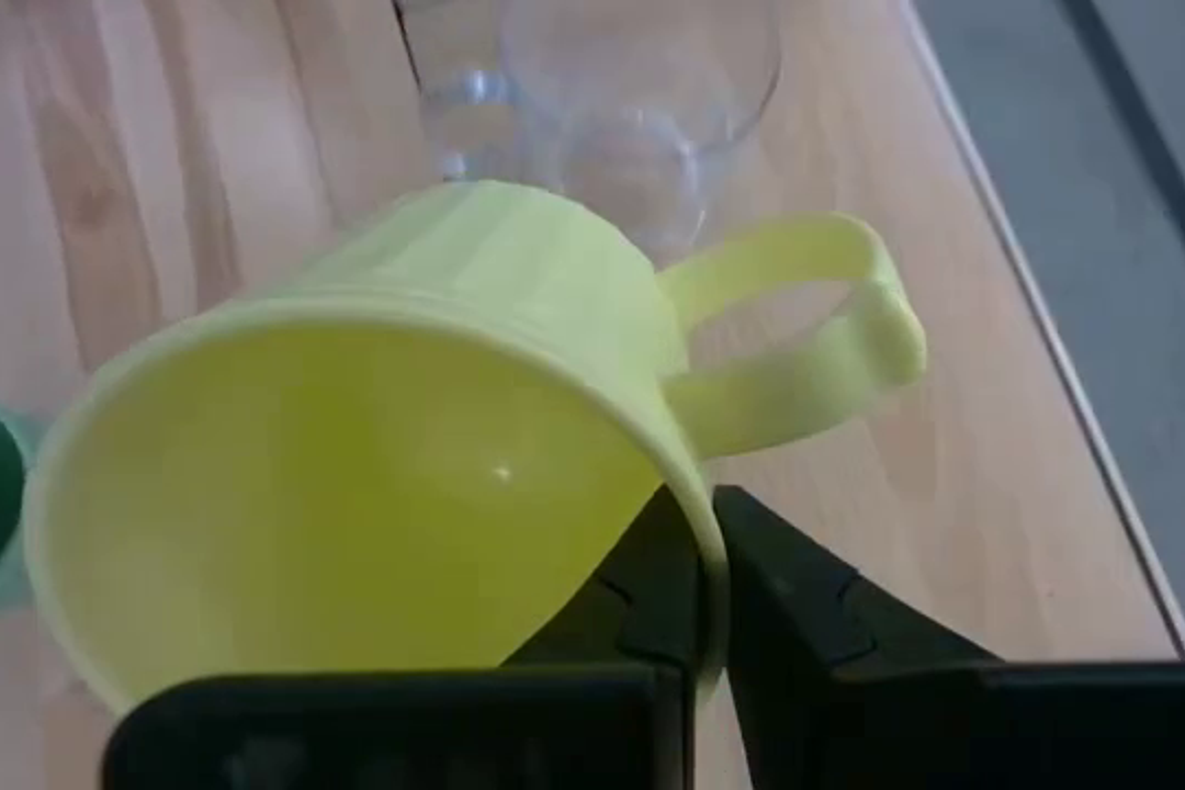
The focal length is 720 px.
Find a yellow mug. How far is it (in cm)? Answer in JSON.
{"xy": [343, 479], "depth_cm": 13.7}
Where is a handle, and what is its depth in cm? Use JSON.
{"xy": [769, 398], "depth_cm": 9.6}
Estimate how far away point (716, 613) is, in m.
0.09
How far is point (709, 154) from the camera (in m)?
0.27
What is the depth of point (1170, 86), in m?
1.55
